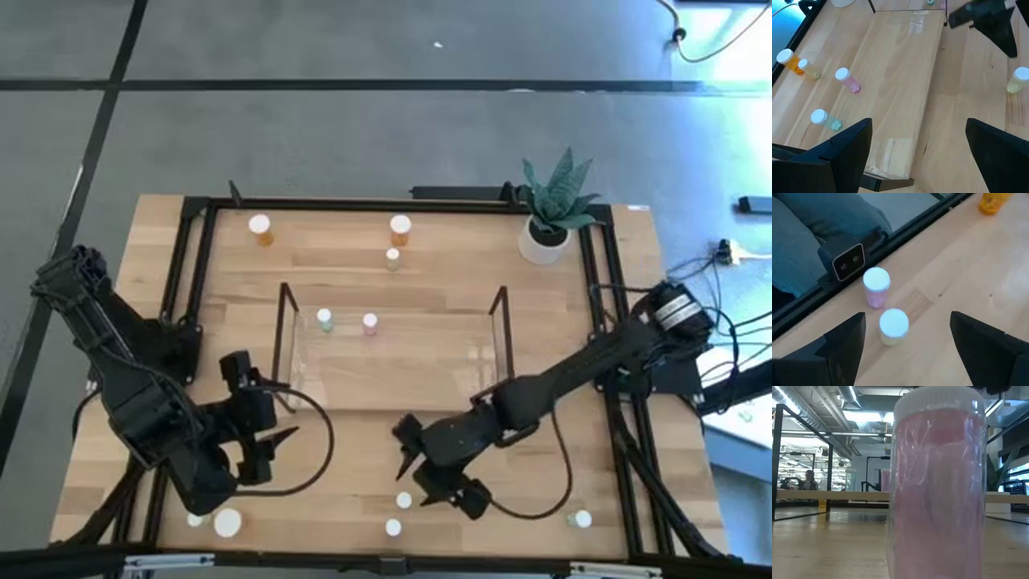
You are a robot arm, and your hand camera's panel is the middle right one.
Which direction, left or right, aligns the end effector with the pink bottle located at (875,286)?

Left.

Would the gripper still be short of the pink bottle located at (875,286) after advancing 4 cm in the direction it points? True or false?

True.

